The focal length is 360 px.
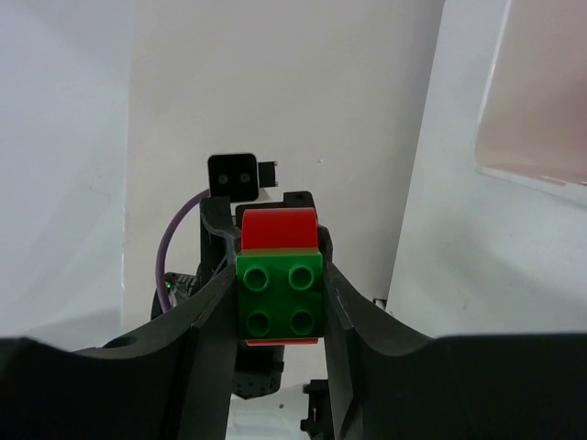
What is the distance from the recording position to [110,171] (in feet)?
2.467

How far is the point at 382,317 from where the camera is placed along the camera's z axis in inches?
3.46

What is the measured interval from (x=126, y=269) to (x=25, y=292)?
0.843 feet

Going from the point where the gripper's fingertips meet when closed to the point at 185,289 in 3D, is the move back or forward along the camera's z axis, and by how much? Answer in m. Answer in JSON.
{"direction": "forward", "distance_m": 0.167}

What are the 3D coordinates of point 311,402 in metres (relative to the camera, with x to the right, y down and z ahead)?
(0.021, 0.235, 0.470)

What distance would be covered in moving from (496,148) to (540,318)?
14.3 cm

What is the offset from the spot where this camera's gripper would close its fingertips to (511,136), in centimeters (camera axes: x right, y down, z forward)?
(14.6, -7.6, 8.4)

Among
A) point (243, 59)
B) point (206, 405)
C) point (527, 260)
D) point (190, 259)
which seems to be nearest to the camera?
point (206, 405)

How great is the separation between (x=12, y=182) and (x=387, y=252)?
810 mm

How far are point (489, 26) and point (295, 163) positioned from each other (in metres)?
0.399

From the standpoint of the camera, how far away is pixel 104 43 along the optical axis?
696mm

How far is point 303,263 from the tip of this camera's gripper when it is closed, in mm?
21

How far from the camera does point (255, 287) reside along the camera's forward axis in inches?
5.12

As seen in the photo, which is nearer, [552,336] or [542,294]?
[552,336]

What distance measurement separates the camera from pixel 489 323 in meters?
0.348

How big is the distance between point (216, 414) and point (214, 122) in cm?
68.1

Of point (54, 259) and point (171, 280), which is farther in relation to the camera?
point (54, 259)

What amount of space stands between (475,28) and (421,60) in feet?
0.744

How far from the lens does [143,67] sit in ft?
2.265

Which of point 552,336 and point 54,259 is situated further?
point 54,259

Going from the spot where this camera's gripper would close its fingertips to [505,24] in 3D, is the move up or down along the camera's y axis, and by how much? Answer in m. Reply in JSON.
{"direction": "up", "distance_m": 0.140}

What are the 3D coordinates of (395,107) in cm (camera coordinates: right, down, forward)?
(19.6, -22.5, 70.6)

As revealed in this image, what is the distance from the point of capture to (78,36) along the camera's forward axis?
69.4 cm

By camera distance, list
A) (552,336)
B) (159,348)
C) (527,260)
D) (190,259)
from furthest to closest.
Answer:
(190,259)
(527,260)
(159,348)
(552,336)

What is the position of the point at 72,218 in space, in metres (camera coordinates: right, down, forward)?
(-0.480, -0.009, 0.775)

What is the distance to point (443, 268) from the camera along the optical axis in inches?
18.49

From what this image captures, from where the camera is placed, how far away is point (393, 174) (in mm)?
736
